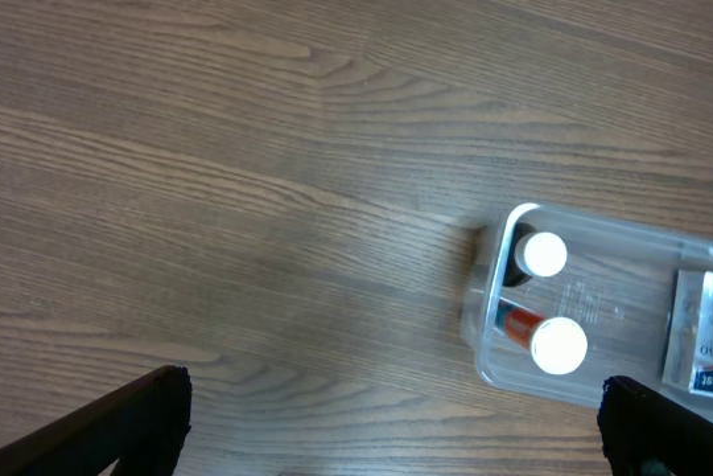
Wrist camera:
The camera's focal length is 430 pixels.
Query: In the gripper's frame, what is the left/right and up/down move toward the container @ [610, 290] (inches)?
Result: right by 8.2 inches, then down by 6.0 inches
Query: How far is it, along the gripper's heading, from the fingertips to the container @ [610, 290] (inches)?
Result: 10.8 inches
